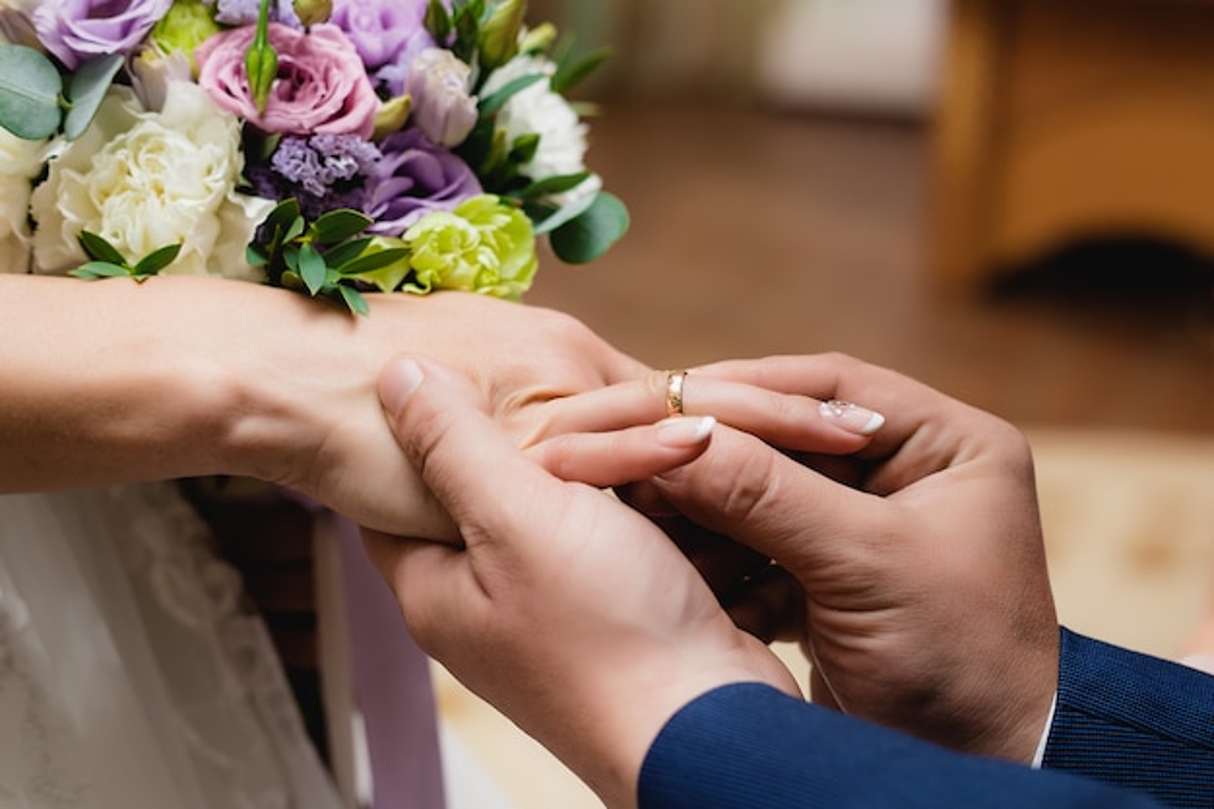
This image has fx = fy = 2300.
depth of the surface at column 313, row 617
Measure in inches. Around 31.9 in.
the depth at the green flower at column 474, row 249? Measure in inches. Around 27.6 in.
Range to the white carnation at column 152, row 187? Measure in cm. Around 66.0 cm.
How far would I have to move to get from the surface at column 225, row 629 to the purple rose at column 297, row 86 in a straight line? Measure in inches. Around 7.5 in.
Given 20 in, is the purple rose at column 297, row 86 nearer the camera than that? No.
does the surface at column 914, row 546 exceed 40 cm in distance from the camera Yes.
